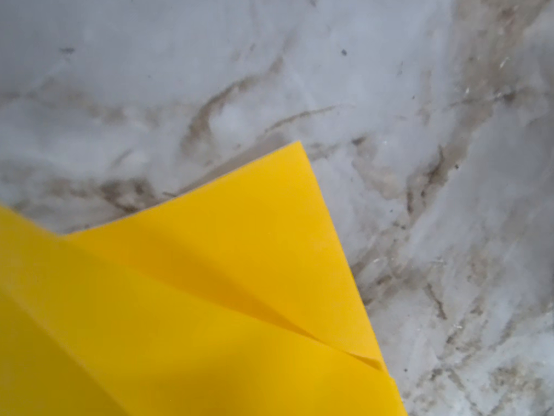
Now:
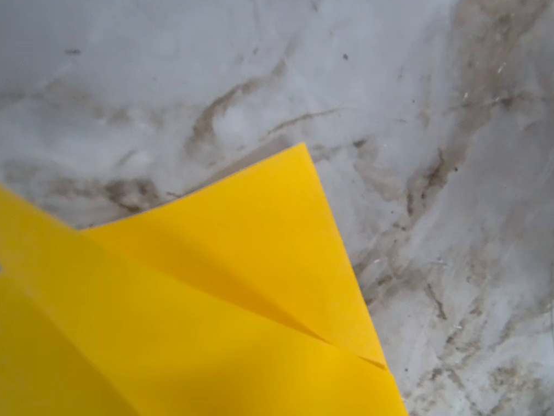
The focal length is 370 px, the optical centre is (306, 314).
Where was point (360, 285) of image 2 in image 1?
[358, 285]
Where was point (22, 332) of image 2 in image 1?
[19, 334]
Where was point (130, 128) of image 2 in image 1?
[126, 127]
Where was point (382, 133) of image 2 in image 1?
[381, 130]
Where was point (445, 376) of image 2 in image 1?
[445, 376]
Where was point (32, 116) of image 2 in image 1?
[27, 116]
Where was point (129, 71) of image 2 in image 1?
[124, 69]
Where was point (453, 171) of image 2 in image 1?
[454, 168]
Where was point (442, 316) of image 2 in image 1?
[442, 316]
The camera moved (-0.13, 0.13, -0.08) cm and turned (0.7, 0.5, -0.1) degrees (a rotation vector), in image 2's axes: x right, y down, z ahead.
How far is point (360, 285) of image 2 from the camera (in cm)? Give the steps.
Same point in image 1: (358, 285)
Lens distortion: small
Corrected for the turn = (358, 285) rotated by (-0.7, -0.5, 0.1) degrees = (355, 290)
Parallax in x = 355 − 360 = -5 px, too small to triangulate
Estimated depth ≈ 9.9 cm
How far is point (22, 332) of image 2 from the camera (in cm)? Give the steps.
Same point in image 1: (19, 334)
Lens distortion: small
Corrected for the turn = (19, 334) rotated by (-0.7, -0.5, 0.1) degrees = (14, 338)
Parallax in x = 14 − 22 = -8 px, too small to triangulate
Estimated depth ≈ 8.1 cm
